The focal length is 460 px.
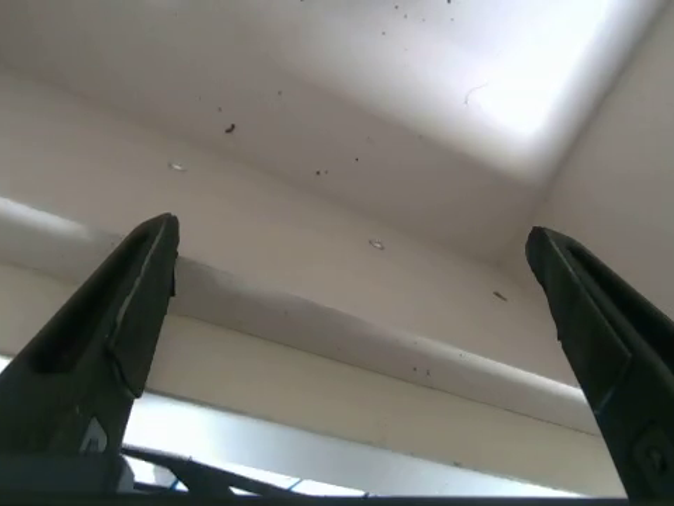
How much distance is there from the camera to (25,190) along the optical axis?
12.2 centimetres

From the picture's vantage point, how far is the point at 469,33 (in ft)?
0.793

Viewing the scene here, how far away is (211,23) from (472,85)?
140 millimetres

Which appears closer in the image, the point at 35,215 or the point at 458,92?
the point at 35,215

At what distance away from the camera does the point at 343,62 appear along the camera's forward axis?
0.778 ft

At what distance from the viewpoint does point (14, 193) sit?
0.397 ft

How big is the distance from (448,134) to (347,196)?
67mm

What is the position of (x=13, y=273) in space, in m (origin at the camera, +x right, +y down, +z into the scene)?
(-0.091, 0.006, 0.126)

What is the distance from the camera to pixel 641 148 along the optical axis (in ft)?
0.747

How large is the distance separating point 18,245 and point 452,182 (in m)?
0.215

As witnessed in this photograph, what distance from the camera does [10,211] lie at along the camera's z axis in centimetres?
12.1

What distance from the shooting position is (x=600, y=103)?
0.261 meters

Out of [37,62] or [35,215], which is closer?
[35,215]

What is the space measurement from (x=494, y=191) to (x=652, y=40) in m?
0.108

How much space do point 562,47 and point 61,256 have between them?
0.260 metres

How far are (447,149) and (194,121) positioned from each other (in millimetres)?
139

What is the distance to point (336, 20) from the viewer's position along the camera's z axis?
0.229 m

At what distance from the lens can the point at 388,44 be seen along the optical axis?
0.781ft

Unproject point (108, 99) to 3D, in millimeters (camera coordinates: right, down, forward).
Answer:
(-111, -75, 220)

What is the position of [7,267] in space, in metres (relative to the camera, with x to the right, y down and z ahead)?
(-0.093, 0.004, 0.127)

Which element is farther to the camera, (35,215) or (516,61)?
(516,61)
